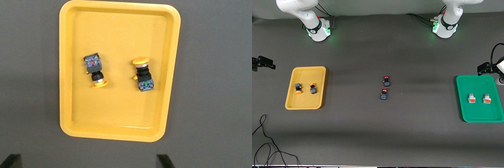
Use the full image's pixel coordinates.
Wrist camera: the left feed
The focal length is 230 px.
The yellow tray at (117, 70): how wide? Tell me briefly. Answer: Somewhere near 26.4 cm.
